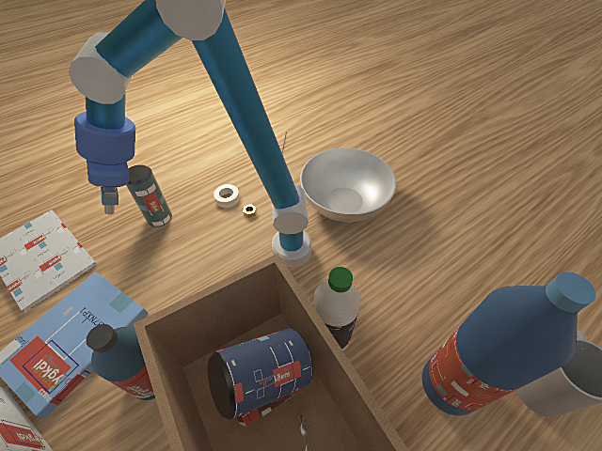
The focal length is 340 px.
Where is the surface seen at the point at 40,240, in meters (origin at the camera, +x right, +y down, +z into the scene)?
(-0.529, 0.030, 0.694)

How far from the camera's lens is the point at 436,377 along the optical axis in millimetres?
473

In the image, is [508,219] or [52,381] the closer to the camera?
[52,381]

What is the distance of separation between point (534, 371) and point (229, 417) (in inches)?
12.25

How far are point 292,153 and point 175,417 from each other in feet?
2.140

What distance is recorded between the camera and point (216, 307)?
0.473 meters

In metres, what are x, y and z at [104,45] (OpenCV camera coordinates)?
(-0.217, -0.199, 0.378)

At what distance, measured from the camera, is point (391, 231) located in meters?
0.715

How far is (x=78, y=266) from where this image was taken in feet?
2.148

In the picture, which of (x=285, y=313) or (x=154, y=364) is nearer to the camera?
(x=154, y=364)

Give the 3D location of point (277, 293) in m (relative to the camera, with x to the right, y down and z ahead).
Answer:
(-0.037, 0.108, 0.541)

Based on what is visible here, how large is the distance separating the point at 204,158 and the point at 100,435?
60.4 cm

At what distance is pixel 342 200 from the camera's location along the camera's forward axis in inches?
30.13

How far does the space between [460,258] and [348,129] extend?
461 millimetres

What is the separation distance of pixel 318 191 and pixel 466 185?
34.7 centimetres

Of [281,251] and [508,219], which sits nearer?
[281,251]

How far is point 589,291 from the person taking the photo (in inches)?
11.15

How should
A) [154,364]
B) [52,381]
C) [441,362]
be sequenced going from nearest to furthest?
[154,364], [441,362], [52,381]

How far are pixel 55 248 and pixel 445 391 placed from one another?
742 mm

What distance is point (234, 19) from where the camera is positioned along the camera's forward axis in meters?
1.406

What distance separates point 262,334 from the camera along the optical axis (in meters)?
0.576

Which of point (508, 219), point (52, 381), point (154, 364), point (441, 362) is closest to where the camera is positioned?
point (154, 364)

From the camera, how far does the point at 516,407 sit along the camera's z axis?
1.667ft
